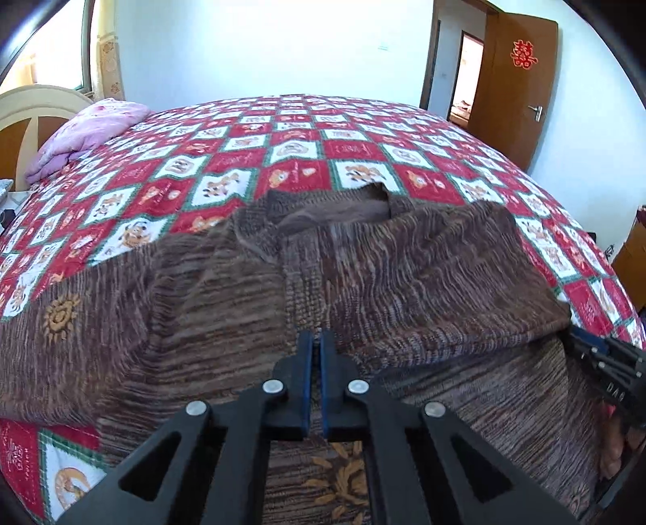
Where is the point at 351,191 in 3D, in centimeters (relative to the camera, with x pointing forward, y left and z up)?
(26.2, -3.9, 9.4)

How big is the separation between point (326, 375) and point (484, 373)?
118 mm

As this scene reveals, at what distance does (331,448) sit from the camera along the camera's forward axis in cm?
10.0

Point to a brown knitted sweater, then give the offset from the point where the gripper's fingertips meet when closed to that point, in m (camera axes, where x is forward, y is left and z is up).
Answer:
(363, 282), offset (0.037, -0.033, 0.030)

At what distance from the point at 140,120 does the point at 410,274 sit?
4.208 feet

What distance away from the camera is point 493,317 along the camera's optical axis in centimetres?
15.0

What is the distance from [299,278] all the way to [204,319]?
7.3cm

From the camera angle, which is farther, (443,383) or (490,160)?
(490,160)

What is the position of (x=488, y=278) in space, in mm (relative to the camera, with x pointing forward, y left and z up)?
(176, -149, -3)

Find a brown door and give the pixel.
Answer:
[520,81]

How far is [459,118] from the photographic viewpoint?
3.115 metres

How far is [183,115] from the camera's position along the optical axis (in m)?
0.714

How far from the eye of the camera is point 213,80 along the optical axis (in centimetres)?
134.6

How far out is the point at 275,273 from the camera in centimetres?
18.0

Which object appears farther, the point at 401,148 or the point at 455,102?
the point at 455,102

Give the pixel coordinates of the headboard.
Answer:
[29, 117]

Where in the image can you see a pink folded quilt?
[93, 129]

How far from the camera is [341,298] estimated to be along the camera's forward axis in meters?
0.160

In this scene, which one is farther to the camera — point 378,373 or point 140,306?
point 140,306

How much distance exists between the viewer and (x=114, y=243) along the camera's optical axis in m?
0.208

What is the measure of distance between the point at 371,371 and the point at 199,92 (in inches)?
85.22
